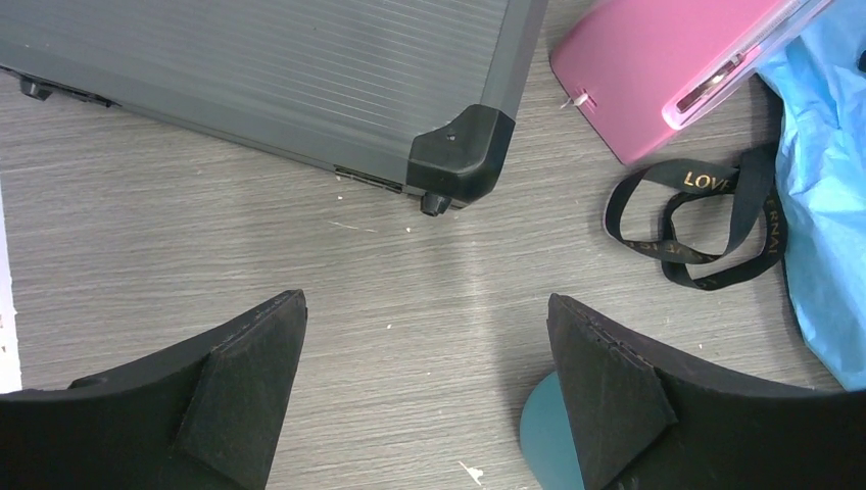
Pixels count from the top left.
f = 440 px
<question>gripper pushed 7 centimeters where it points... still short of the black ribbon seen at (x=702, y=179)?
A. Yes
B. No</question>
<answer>A. Yes</answer>
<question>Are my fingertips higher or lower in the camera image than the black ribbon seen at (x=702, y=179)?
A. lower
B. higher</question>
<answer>A. lower</answer>
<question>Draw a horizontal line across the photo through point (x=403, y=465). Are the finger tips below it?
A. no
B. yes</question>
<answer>A. no</answer>
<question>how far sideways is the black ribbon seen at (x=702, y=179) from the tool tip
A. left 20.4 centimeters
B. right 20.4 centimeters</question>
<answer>B. right 20.4 centimeters</answer>
